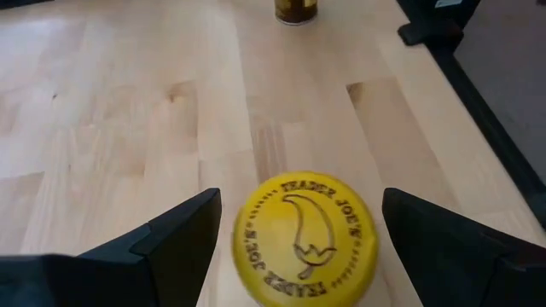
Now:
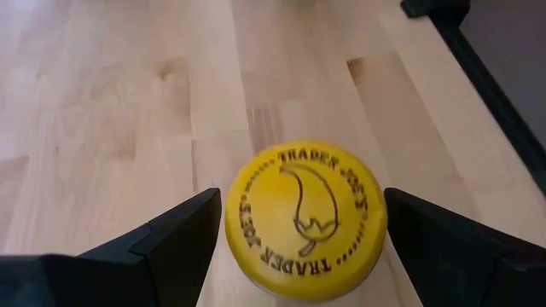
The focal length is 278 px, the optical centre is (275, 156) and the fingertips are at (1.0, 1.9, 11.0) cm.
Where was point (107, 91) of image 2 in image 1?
[118, 112]
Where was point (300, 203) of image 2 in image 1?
[300, 230]
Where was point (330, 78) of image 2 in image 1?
[331, 101]
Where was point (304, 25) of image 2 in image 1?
[306, 51]
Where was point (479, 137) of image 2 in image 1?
[474, 161]
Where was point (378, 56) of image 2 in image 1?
[377, 81]
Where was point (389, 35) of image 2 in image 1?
[387, 61]
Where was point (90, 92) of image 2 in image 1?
[102, 113]
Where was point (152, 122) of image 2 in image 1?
[160, 142]
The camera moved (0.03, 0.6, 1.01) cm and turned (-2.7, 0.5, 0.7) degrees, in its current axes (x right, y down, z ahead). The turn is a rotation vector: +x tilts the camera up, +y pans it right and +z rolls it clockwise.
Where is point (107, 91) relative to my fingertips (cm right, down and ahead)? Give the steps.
In image 1: (118, 112)
Lens distortion: small
Corrected for the turn = (118, 112) rotated by (2.7, -0.5, -0.7) degrees = (113, 100)
Shift in y = 100 − 91 = 9 px, too small to triangulate
Estimated depth ≈ 25.5 cm
Right of the camera ≈ -15.6 cm
Down from the camera ≈ -6.0 cm
Offset = (right, down, depth) − fingertips = (-15.6, -6.0, 25.5) − (1.0, 1.9, 11.0) = (-16.6, -7.9, 14.5) cm
Between the fingers? no
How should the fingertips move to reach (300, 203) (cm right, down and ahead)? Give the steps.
In image 1: (300, 230)
Lens distortion: small
Corrected for the turn = (300, 230) rotated by (2.7, -0.5, -0.7) degrees = (298, 216)
Shift in y = 216 − 203 = 13 px
Pixels from centre = 216 − 156 = 60 px
Depth = (focal length × move down − pixels from centre × move ahead) ÷ shift = (278 × 0.6 − 60 × 1.01) ÷ 13 = (166.8 − 60.6) ÷ 13 = 106.2 ÷ 13 = 8.2 cm
Right of the camera = (x − centre x) × depth ÷ focal length = (300 − 275) × 8.2 ÷ 278 = 0.7 cm
Down from the camera = (y − centre y) × depth ÷ focal length = (203 − 156) × 8.2 ÷ 278 = 1.4 cm
Offset = (right, down, depth) − fingertips = (0.7, 1.4, 8.2) − (1.0, 1.9, 11.0) = (-0.3, -0.5, -2.8) cm
Between the fingers? maybe
